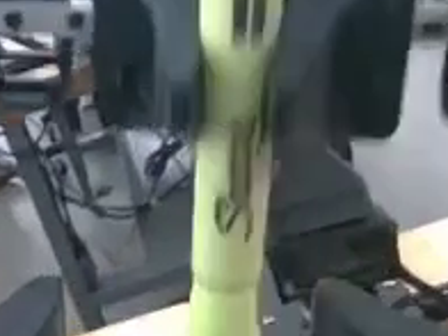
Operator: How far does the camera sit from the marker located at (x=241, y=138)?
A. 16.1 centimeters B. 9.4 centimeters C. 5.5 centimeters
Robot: A
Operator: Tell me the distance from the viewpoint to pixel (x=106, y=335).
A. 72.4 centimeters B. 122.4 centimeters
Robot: A
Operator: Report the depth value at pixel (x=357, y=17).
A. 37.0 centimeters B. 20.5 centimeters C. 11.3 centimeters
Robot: B
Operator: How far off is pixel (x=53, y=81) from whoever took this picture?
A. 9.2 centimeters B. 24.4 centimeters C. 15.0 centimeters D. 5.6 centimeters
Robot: B
